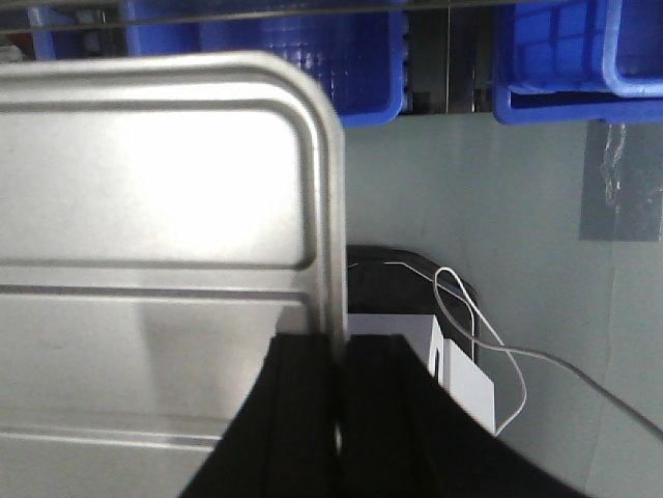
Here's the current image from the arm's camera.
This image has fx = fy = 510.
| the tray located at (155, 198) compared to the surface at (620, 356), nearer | The tray located at (155, 198). |
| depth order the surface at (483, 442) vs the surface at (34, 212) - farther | The surface at (34, 212). |
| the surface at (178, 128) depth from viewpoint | 0.13 m. |
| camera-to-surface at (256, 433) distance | 0.08 m. |
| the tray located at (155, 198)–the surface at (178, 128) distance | 0.02 m. |
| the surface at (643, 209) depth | 0.96 m. |
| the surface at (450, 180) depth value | 1.01 m. |
